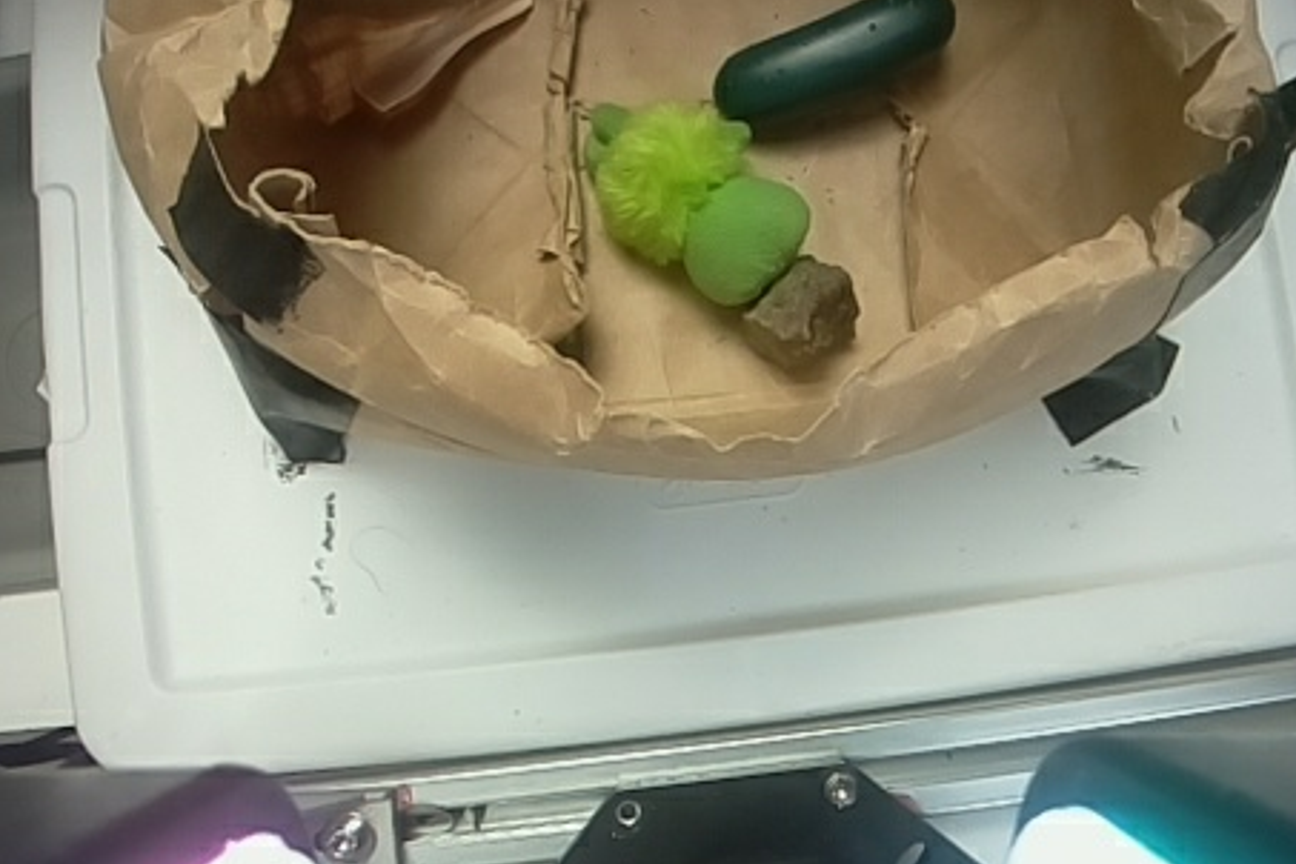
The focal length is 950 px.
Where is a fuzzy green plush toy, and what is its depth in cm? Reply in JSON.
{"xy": [685, 201], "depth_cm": 25.4}
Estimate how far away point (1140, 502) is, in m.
0.274
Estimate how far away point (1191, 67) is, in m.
0.189
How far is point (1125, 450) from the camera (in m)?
0.275
